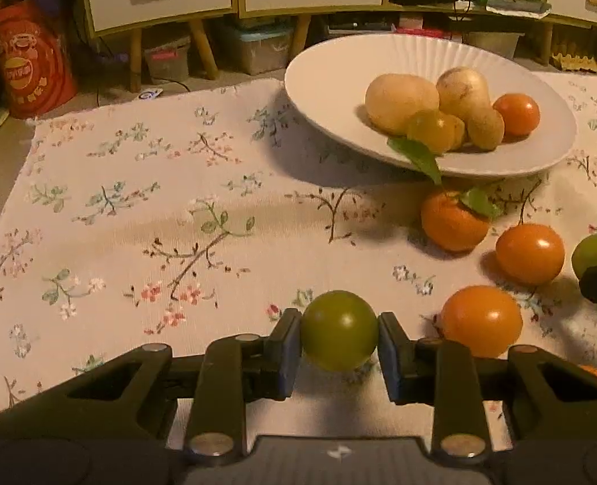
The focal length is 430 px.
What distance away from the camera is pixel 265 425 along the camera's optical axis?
157 mm

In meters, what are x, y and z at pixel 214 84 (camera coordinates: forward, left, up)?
(1.079, 0.231, 0.420)

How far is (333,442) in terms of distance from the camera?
0.202ft

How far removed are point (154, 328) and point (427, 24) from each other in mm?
1206

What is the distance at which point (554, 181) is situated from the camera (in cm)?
25.6

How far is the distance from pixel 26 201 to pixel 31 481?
264mm

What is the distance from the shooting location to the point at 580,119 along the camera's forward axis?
0.312 m

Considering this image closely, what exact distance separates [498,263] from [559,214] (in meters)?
0.072

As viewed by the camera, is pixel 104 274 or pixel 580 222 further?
pixel 580 222

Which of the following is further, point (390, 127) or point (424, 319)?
point (390, 127)

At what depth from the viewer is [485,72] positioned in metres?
0.321

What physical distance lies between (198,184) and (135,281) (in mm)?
71

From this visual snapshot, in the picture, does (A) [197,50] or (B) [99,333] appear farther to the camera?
(A) [197,50]

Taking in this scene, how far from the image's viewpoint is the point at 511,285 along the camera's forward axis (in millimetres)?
203

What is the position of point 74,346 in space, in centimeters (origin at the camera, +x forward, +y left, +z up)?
(17.7, 10.6, -4.9)

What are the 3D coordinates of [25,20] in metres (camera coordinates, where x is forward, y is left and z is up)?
(0.854, 0.752, 0.576)

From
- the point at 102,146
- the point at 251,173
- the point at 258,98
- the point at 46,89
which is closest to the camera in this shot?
the point at 251,173

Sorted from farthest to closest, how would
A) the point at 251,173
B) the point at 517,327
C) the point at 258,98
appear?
the point at 258,98 → the point at 251,173 → the point at 517,327

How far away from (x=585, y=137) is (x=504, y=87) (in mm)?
85

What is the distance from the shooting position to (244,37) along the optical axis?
1.034m

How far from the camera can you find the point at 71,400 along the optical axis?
6.9 centimetres

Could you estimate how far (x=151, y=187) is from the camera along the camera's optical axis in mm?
252

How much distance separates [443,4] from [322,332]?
1156 millimetres
